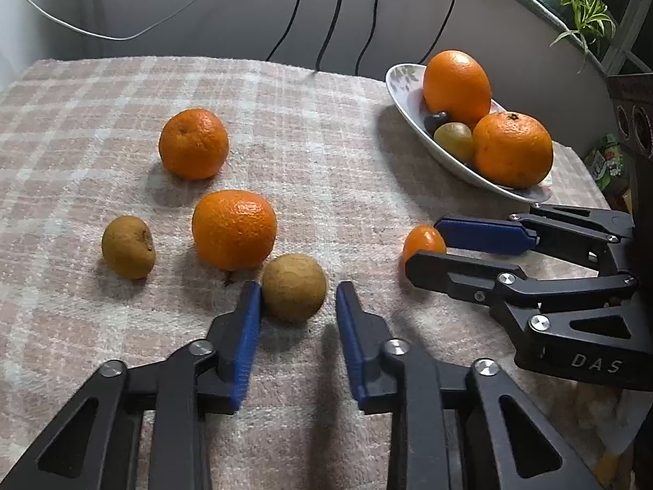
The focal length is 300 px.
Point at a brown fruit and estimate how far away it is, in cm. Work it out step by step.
Location: (294, 287)
Edge pixels: (294, 253), (294, 323)
Apparent size = 323 - 253 = 70 px
Physical size ≈ 2.8 cm
Distance = focal length * physical size / apparent size = 300 * 2.8 / 70 = 12.0 cm
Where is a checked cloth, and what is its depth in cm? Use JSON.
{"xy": [59, 132], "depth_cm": 15.7}
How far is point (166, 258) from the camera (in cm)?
12.9
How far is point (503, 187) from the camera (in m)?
0.189
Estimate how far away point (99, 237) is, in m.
0.124
